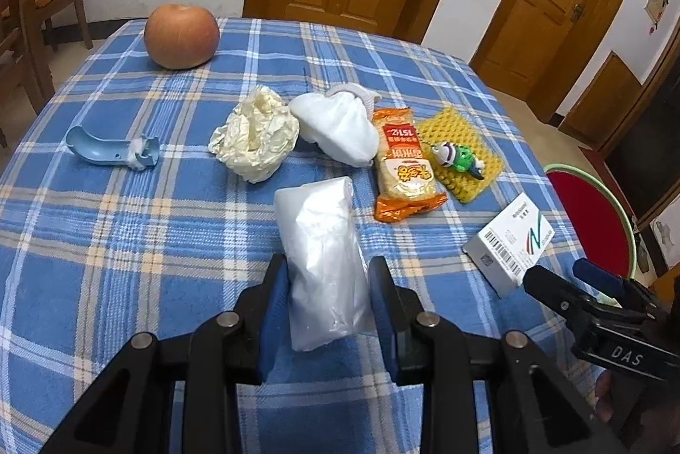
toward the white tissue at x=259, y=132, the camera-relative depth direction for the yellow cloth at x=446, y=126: closer
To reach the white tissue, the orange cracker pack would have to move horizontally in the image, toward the left.
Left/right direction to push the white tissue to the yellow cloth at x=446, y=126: right.
